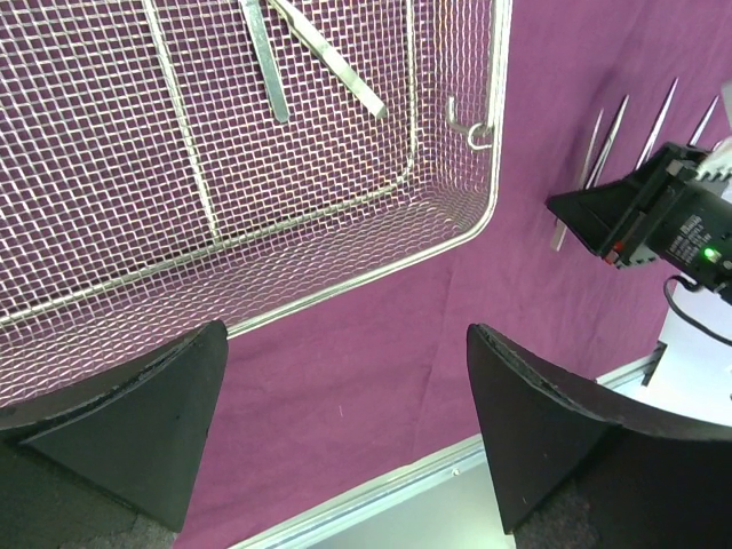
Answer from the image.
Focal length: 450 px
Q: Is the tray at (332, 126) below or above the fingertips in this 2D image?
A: above
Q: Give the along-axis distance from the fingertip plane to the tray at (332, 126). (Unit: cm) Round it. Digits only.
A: 17
